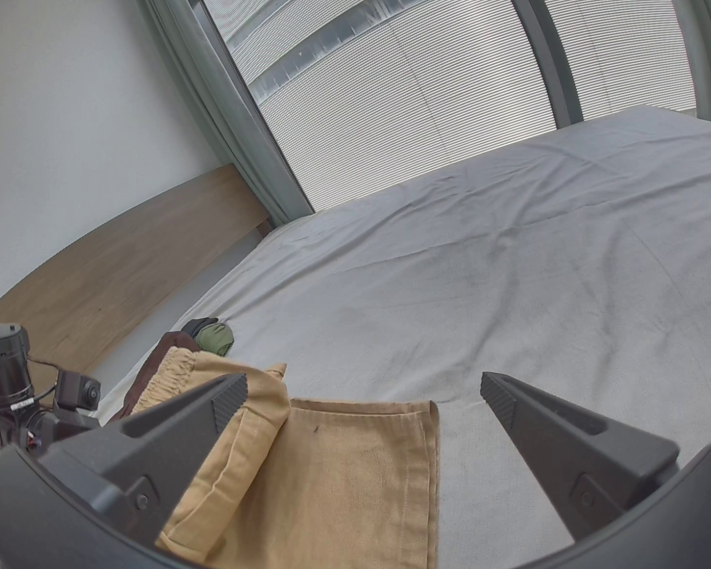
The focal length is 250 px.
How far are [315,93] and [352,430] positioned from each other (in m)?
1.34

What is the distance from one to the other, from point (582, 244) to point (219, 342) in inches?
27.39

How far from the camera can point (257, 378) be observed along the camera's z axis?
22.4cm

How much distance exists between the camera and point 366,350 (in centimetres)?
35.5

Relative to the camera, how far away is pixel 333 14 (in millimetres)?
764

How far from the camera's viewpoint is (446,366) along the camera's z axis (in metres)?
0.27

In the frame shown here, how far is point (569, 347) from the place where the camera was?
204 millimetres

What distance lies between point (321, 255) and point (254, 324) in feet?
0.88

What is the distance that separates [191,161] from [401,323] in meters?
1.39

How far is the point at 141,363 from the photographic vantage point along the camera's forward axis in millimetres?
681

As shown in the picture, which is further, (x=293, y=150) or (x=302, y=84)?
(x=293, y=150)

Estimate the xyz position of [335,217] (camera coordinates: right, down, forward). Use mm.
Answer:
(-87, -281, 1051)

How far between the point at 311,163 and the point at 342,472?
4.416 ft

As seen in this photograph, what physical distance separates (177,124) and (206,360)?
4.908 feet

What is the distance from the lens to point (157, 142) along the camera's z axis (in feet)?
3.10

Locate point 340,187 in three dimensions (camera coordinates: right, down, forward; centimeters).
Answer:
(-8.1, -51.2, 129.1)

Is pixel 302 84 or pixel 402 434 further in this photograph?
pixel 302 84

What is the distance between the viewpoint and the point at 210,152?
1223 millimetres

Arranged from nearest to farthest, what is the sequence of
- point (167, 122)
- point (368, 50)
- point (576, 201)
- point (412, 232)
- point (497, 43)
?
point (576, 201) < point (412, 232) < point (497, 43) < point (368, 50) < point (167, 122)

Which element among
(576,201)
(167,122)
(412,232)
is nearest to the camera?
(576,201)

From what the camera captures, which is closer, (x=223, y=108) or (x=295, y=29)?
(x=295, y=29)

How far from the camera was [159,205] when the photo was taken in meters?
0.92

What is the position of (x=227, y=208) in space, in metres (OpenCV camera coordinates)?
(-0.677, -0.381, 1.216)
